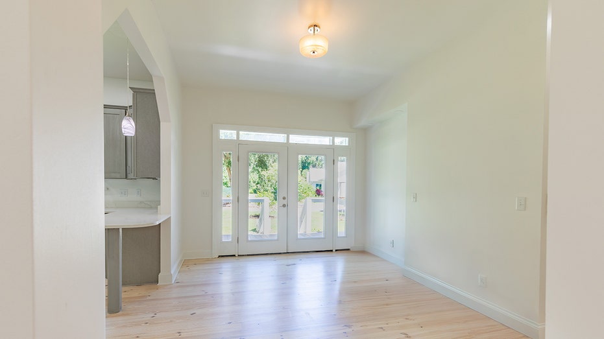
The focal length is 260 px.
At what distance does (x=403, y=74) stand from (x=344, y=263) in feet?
10.2

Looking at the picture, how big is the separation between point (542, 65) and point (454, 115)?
918mm

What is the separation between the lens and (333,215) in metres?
5.11

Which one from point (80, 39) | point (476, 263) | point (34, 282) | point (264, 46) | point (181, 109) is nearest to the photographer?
point (34, 282)

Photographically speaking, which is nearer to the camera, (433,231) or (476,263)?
(476,263)

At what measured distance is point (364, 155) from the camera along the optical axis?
209 inches

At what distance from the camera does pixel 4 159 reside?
1.58 feet

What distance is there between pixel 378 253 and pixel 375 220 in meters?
0.61

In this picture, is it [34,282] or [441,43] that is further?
[441,43]

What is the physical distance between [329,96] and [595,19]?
15.1 feet

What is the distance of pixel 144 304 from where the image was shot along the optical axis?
2783 mm

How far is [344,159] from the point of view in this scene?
5.22 metres

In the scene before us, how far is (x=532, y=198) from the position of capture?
2.25m

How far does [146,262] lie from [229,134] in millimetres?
2365

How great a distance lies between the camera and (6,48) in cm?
48

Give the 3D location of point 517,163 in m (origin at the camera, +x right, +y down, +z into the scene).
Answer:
(1.97, -0.06, 2.38)

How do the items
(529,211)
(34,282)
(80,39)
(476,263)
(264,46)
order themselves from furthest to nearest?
(264,46)
(476,263)
(529,211)
(80,39)
(34,282)

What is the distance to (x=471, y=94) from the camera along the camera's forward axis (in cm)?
283

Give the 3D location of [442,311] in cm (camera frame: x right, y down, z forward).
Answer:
(147, 149, 273)

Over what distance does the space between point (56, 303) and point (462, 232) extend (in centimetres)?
332

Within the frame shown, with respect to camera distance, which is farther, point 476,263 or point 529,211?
point 476,263

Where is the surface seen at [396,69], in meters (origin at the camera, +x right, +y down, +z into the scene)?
(1.40, -1.48, 3.83)

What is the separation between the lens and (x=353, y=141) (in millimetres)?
5266
